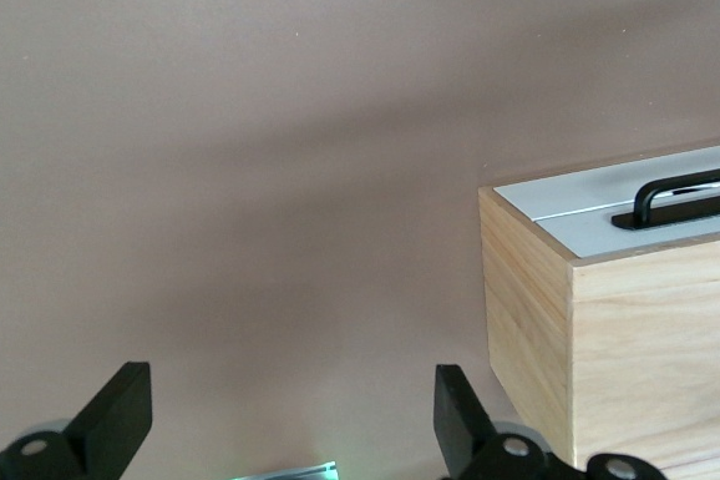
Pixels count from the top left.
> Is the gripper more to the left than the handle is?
yes
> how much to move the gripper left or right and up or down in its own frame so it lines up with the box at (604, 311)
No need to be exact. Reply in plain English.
It's 228 mm right and 48 mm down.
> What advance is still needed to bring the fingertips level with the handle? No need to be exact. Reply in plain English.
242 mm from the fingertips.
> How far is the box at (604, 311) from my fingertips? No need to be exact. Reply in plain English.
Estimated at 311 mm.
